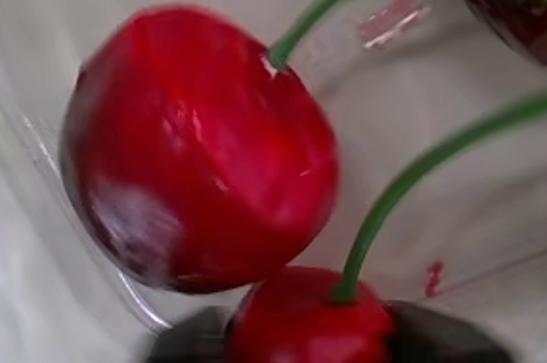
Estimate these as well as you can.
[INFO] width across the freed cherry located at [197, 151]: 2.9 cm.
